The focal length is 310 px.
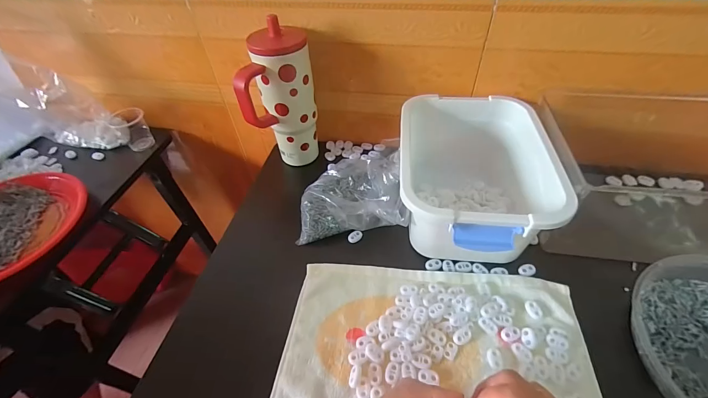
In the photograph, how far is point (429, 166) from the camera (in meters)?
0.525

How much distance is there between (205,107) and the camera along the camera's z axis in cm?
64.4

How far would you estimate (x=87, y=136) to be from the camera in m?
0.661

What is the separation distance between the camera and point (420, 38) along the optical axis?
464 millimetres

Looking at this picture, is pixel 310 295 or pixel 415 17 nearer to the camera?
pixel 310 295

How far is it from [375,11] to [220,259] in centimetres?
43.2

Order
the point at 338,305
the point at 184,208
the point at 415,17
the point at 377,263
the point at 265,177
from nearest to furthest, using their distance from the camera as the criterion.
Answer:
the point at 338,305 → the point at 415,17 → the point at 377,263 → the point at 265,177 → the point at 184,208

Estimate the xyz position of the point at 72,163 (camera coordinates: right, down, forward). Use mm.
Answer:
(-572, -72, 638)

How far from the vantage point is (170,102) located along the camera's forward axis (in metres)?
0.649

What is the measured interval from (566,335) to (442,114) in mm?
341

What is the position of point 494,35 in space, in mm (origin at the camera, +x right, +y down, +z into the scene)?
(197, -230, 440)

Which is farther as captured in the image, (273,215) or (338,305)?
(273,215)

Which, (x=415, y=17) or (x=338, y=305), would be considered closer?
(x=338, y=305)

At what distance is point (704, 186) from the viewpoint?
0.498 meters

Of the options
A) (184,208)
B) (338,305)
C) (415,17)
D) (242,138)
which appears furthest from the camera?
(184,208)

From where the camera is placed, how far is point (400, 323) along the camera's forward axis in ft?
1.191

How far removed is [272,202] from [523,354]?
0.438 m

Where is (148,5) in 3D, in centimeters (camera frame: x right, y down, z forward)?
(-33.3, -31.4, 50.9)

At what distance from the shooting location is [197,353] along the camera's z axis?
42.9 cm

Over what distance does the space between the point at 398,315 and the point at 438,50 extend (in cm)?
38.2

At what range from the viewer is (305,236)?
0.463 metres

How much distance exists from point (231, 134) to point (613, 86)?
2.235ft

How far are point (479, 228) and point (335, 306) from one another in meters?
0.198
